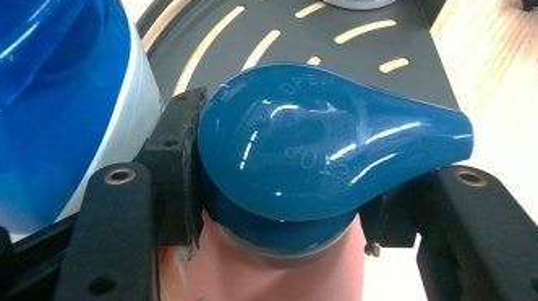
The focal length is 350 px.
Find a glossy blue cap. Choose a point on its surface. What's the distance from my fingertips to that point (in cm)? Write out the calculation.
Where the fingertips would meet: at (273, 127), depth ≈ 11.2 cm
Glossy blue cap: at (313, 141), depth ≈ 7.4 cm
Ahead = object depth − fingertip depth = 7.4 − 11.2 = -3.8 cm
Right of the fingertips ≈ 0.5 cm
Down from the fingertips ≈ 0.1 cm
Distance = √(ahead² + right² + down²) = √((-3.8)² + 0.5² + 0.1²) = 3.8 cm
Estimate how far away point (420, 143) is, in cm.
7.6
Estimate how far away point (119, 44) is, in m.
0.076
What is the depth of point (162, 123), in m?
0.087
